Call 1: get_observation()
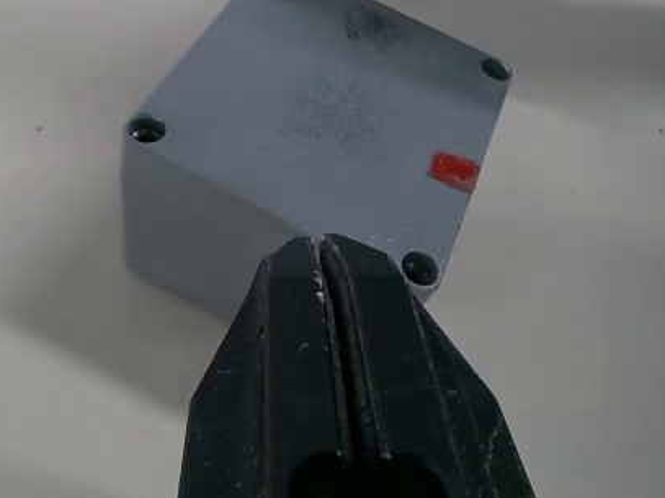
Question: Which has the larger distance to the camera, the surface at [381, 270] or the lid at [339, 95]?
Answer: The lid at [339, 95]

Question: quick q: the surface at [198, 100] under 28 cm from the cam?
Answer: Yes

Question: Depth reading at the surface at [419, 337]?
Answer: 7.1 cm

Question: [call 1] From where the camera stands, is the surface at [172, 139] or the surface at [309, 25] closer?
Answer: The surface at [172, 139]

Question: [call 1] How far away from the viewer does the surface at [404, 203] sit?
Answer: 13.9 cm

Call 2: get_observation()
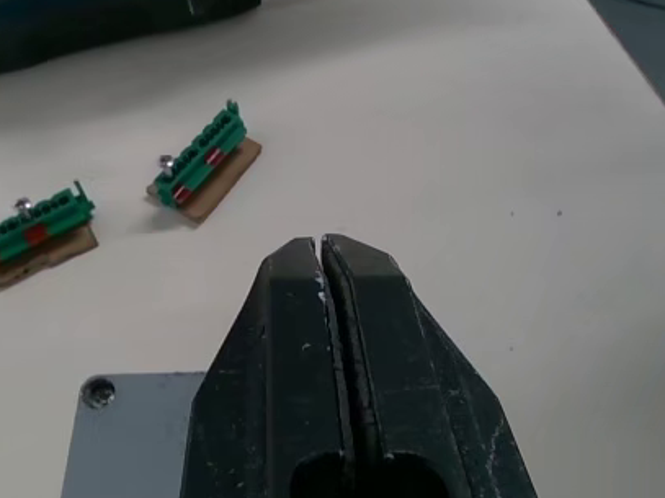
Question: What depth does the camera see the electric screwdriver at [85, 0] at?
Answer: 28.2 cm

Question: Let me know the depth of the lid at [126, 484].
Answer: 13.7 cm

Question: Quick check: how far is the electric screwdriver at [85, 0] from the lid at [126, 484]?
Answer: 23.1 cm

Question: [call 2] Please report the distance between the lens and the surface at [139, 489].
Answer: 13.7 cm

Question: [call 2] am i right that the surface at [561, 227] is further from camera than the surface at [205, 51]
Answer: No

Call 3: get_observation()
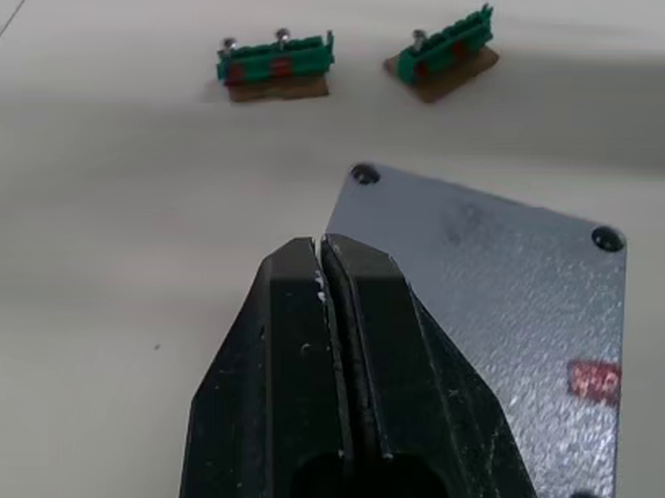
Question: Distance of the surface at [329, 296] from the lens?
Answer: 7.8 cm

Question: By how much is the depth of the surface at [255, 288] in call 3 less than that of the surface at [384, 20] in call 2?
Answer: 23.3 cm

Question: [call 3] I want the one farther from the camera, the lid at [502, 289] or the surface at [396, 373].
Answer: The lid at [502, 289]

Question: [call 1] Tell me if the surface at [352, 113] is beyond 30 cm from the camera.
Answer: No

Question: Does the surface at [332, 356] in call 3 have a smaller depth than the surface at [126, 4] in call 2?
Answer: Yes

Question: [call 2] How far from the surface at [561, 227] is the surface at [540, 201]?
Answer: 1.3 cm

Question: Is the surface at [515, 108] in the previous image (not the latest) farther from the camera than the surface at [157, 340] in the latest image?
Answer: Yes

